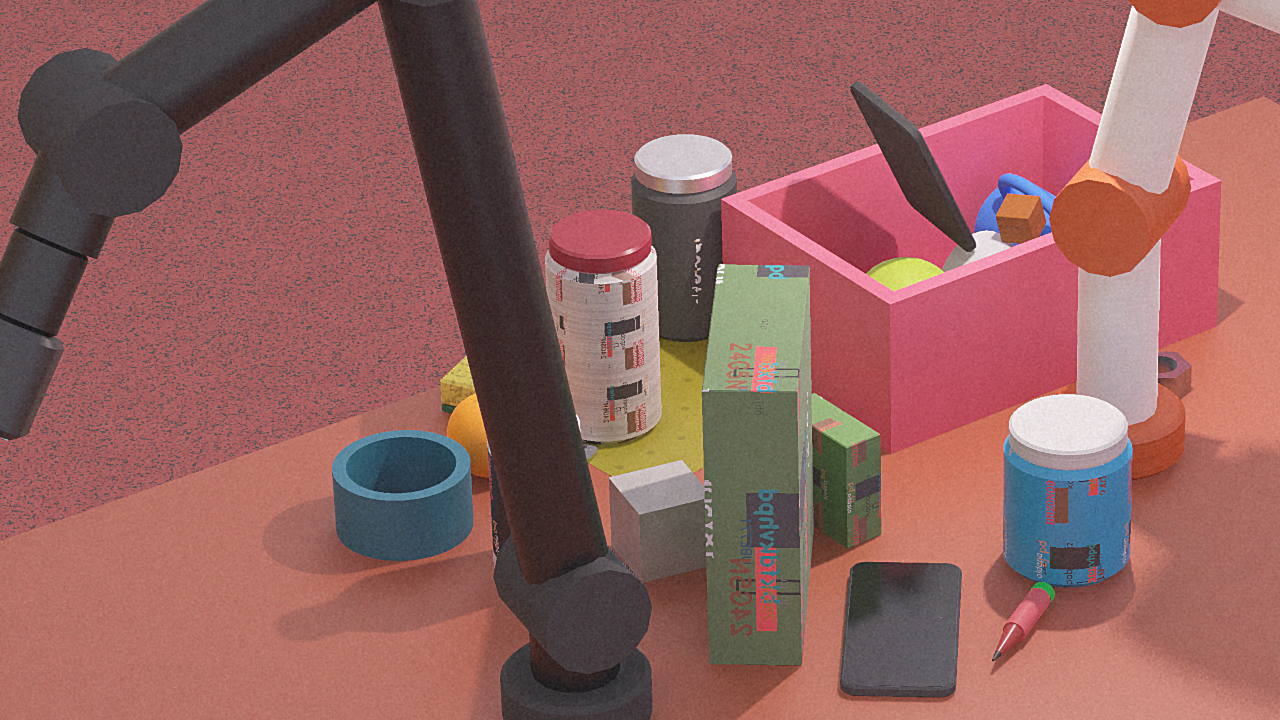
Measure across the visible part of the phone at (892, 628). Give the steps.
True size ≈ 7.5 cm
Edge pixels: (845, 626), (958, 632)
Apparent size = √((958 - 845)² + (632 - 626)²) = 113 px
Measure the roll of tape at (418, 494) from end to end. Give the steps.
True size ≈ 9.3 cm
Edge pixels: (334, 499), (471, 491)
Apparent size = √((471 - 334)² + (499 - 491)²) = 137 px
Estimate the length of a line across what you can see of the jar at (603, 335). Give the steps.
True size ≈ 16.6 cm
Edge pixels: (599, 210), (607, 444)
Apparent size = √((607 - 599)² + (444 - 210)²) = 234 px
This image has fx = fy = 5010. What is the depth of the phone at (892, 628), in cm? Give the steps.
Depth = focal length · true size / apparent size = 5010 · 7.5 / 113 = 332.5 cm
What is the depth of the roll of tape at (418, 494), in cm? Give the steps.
Depth = focal length · true size / apparent size = 5010 · 9.3 / 137 = 340.1 cm
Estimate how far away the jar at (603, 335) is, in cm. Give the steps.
Depth = focal length · true size / apparent size = 5010 · 16.6 / 234 = 355.4 cm
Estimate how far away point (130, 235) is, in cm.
523.0
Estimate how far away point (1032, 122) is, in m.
3.744
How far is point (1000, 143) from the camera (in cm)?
373.4
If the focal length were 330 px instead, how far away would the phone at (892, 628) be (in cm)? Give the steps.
Depth = focal length · true size / apparent size = 330 · 7.5 / 113 = 21.9 cm
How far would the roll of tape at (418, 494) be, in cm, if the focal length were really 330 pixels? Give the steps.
Depth = focal length · true size / apparent size = 330 · 9.3 / 137 = 22.4 cm
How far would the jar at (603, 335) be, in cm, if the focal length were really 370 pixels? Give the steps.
Depth = focal length · true size / apparent size = 370 · 16.6 / 234 = 26.2 cm
